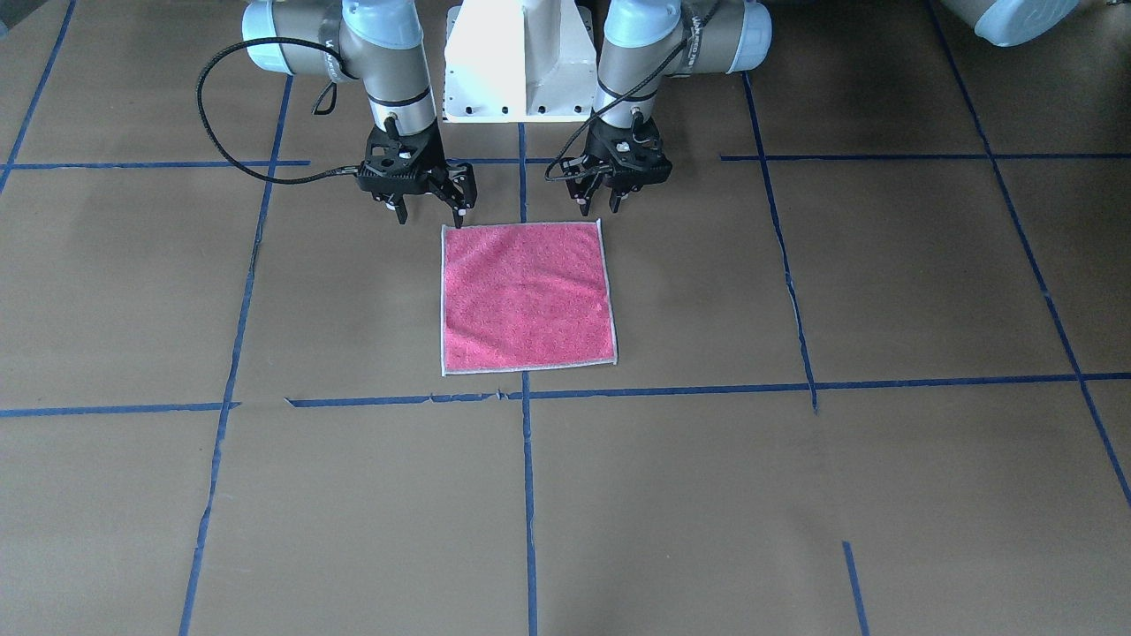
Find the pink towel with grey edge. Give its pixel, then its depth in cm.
(517, 296), 88.8 cm
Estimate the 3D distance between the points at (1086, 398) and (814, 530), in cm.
46.8
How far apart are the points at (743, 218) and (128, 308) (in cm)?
91.6
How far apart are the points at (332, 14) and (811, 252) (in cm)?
73.3
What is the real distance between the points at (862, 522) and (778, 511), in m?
0.109
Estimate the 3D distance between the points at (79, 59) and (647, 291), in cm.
104.0
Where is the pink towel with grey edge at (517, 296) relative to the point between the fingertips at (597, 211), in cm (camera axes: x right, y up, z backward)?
-11.9, -13.0, 3.7
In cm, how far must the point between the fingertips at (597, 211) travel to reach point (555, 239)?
7.7
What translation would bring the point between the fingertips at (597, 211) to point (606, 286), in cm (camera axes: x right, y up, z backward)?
1.2, -11.5, 1.7
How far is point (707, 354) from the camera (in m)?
0.874
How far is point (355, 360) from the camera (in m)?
0.845
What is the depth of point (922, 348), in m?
0.887
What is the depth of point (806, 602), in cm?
74.1
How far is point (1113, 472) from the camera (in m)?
0.823
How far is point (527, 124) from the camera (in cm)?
102.6
